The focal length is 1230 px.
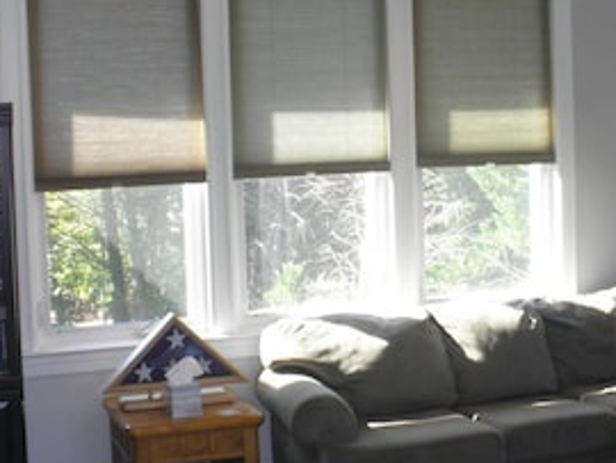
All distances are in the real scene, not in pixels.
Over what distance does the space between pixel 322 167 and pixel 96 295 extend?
46.4 inches

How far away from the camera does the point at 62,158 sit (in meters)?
5.35

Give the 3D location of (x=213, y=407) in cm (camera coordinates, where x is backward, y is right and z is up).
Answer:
(-514, -39, -73)

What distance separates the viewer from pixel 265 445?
569cm

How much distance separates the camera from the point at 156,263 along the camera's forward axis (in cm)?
562

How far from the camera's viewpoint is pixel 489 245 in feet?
20.2

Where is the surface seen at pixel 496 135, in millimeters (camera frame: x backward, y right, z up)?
(-6007, 926, 472)

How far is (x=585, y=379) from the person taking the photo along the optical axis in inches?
223

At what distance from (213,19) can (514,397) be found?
217cm

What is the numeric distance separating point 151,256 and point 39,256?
499 mm

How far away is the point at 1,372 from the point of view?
5098mm

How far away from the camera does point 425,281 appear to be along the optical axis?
19.7 ft

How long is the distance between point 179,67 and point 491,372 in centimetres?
195

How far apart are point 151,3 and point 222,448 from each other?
196 centimetres

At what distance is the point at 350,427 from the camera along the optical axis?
484cm

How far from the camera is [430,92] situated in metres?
5.87

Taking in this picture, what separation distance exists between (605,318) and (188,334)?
2.00 m

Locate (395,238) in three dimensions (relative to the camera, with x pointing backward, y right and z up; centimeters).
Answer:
(-585, 42, -3)
